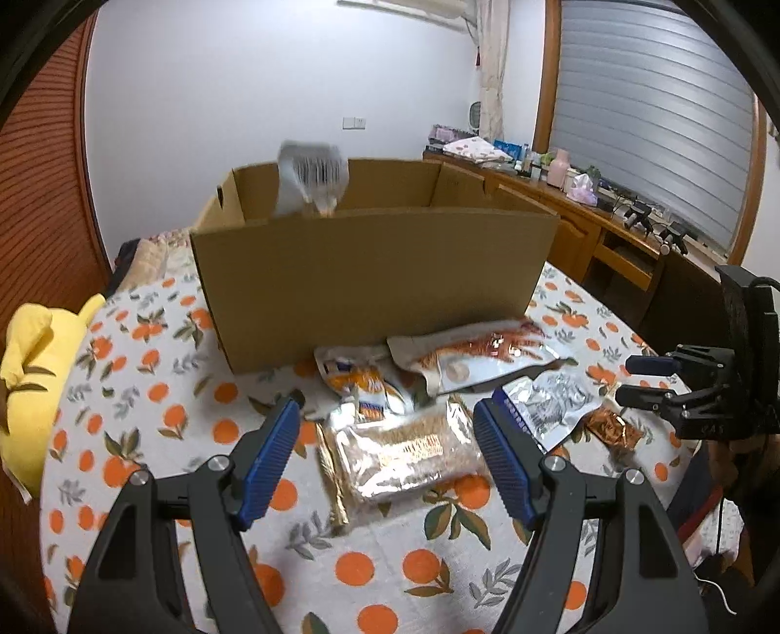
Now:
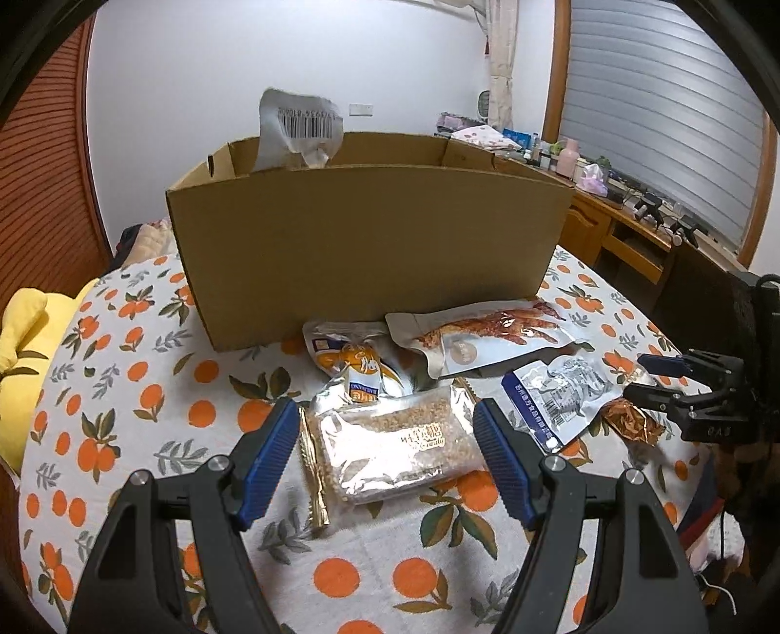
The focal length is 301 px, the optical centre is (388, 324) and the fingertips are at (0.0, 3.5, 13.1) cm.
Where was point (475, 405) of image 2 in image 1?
[471, 416]
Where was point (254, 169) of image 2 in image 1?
[272, 217]
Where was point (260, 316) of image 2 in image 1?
[275, 343]
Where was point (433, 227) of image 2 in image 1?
[429, 262]
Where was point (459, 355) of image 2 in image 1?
[454, 374]
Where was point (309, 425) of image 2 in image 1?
[326, 439]
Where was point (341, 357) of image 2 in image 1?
[350, 379]
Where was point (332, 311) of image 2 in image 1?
[339, 336]
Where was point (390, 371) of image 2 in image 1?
[394, 390]
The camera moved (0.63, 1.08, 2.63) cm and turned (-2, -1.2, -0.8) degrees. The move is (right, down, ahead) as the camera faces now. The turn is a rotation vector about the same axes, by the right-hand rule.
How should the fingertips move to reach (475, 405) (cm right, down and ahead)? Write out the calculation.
In image 1: (471, 416)
Lens distortion: small
Corrected for the turn = (471, 416) rotated by (2, 1.2, 0.8) degrees = (476, 406)
Parallax in x = 476 - 475 = 1 px, too small to triangulate
Depth by eye ≈ 10.8 cm
Right of the camera ≈ 3.3 cm
Down from the camera ≈ 3.1 cm
From the fingertips = (right, down, depth) - fingertips = (3.3, 3.1, 10.8) - (0.0, 3.5, 13.1) = (3.3, -0.4, -2.3) cm
If I closed now, would that point be between the fingertips? maybe
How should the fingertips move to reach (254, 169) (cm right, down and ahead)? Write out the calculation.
In image 1: (272, 217)
Lens distortion: too large to triangulate
Depth by eye ≈ 12.7 cm
Right of the camera ≈ -6.8 cm
Down from the camera ≈ -7.8 cm
From the fingertips = (right, down, depth) - fingertips = (-6.8, -7.8, 12.7) - (0.0, 3.5, 13.1) = (-6.8, -11.3, -0.4) cm
If I closed now, would that point be between the fingertips? no
